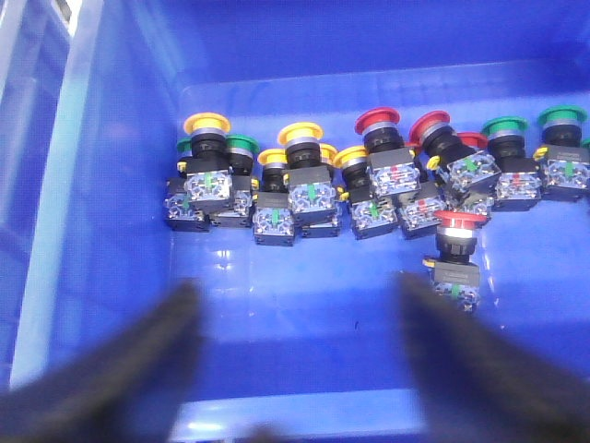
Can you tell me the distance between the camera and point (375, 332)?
0.359 meters

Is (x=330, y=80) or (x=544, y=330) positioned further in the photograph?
(x=330, y=80)

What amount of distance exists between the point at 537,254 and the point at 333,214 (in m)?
0.174

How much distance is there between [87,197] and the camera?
0.258 m

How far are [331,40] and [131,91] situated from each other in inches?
7.31

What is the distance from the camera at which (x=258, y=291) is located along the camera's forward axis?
0.376 m

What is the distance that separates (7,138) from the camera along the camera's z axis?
0.901 ft

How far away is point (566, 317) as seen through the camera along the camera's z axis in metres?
0.354

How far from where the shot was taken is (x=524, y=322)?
0.355 m

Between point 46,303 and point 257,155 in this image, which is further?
point 257,155

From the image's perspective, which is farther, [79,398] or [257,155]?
[257,155]

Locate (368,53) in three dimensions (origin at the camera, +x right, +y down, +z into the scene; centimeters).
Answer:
(6.9, -14.1, 43.4)

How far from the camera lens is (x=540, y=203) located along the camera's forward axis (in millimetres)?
392

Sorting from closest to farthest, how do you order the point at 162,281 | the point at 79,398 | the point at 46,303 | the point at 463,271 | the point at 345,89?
the point at 79,398, the point at 46,303, the point at 463,271, the point at 162,281, the point at 345,89

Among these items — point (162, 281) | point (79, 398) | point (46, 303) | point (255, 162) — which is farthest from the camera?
point (255, 162)

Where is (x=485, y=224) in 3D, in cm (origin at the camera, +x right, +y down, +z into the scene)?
(16.1, 2.0, 38.7)

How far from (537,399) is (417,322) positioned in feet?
0.129

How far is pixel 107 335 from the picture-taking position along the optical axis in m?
0.268

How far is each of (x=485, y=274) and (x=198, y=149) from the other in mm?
254

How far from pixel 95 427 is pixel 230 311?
0.308 meters

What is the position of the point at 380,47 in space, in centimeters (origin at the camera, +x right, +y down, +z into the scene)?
(7.9, -14.4, 42.7)

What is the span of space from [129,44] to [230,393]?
272 mm

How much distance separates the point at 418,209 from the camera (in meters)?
0.370
